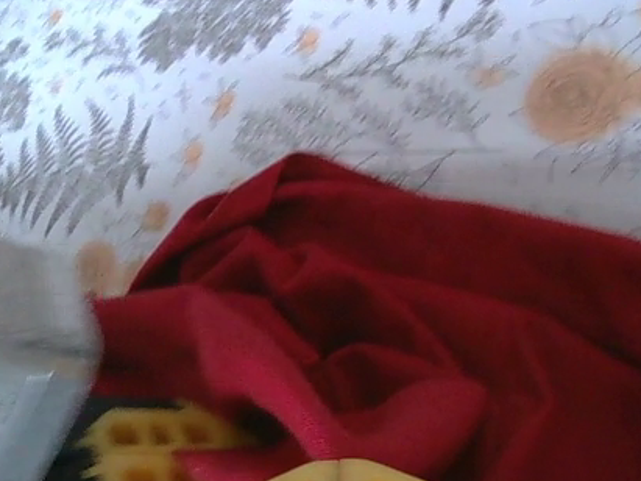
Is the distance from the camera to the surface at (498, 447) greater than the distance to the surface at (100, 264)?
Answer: nope
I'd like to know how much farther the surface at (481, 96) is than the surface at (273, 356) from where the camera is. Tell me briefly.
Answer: Approximately 10.3 centimeters.
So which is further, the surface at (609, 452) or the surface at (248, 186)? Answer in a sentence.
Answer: The surface at (248, 186), it's more distant.
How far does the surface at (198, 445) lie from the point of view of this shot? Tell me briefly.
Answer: 18.8 centimeters.
